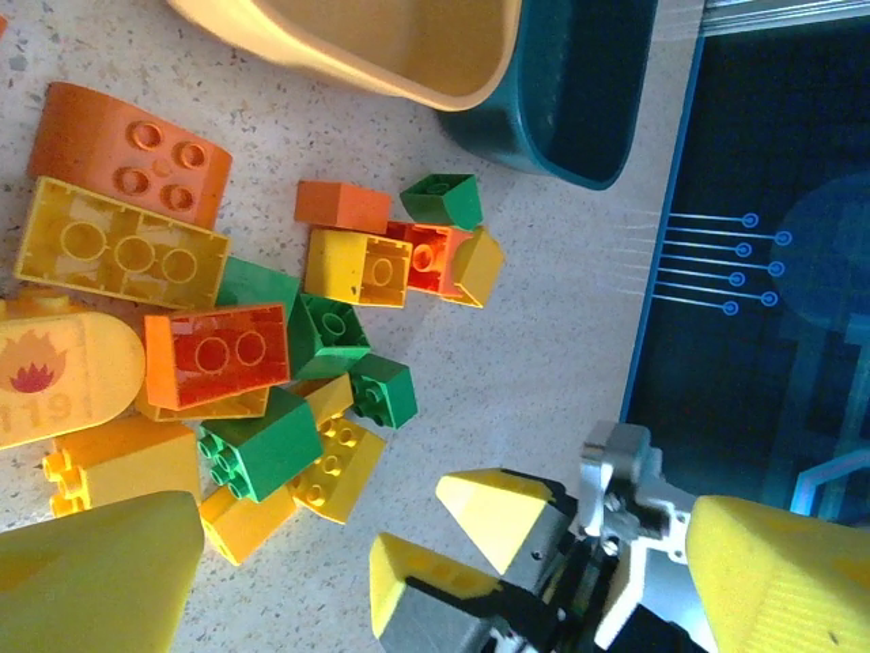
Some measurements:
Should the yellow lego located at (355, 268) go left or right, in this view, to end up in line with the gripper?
right

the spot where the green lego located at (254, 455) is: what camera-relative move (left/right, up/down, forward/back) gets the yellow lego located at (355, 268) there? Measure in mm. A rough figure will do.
40 left, 80 down and 14 back

